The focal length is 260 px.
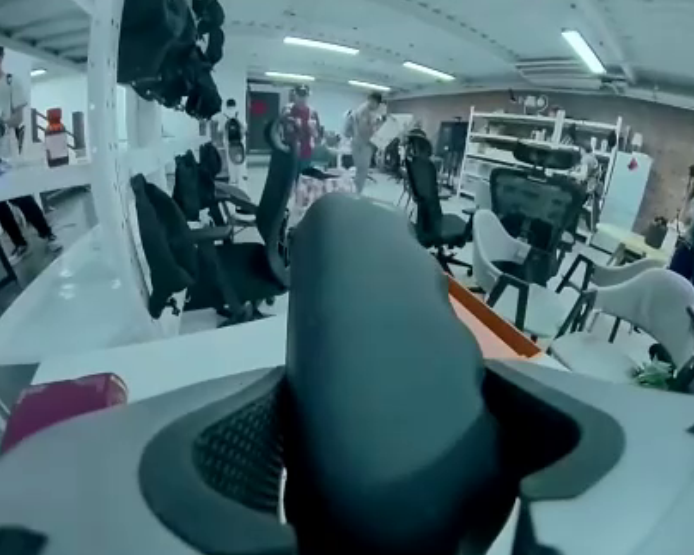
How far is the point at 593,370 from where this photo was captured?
0.671 metres

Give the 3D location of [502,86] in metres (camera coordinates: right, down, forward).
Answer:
(2.870, -3.568, 3.521)

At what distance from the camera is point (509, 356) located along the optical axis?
0.290m

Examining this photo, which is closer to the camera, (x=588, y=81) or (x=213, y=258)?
(x=213, y=258)

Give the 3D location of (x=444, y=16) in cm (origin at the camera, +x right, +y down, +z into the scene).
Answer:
(116.9, -339.0, 220.3)

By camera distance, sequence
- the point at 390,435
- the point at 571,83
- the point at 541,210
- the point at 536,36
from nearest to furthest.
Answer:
the point at 390,435 < the point at 541,210 < the point at 536,36 < the point at 571,83

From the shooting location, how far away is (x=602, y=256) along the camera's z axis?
256.0 cm

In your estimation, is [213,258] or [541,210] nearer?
[213,258]

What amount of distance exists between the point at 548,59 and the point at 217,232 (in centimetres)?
498.9

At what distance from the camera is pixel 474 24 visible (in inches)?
87.21

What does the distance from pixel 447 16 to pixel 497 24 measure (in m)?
0.679

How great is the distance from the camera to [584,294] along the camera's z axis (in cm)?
77.4

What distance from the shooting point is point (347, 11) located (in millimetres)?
2399

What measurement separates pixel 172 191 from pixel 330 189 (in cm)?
164.5

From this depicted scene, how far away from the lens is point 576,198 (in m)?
0.953

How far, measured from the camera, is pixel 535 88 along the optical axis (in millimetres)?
3112

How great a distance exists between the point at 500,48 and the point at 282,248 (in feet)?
14.938
